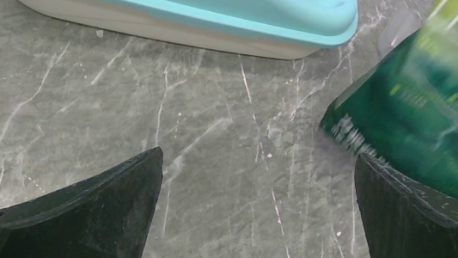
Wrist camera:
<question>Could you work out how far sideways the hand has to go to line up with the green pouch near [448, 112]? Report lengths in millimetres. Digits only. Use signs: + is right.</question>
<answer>176</answer>
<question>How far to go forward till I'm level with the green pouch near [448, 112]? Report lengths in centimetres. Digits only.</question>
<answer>13.1</answer>
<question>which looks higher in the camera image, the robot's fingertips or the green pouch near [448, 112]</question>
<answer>the green pouch near [448, 112]</answer>
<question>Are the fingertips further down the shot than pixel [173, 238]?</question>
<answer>no</answer>
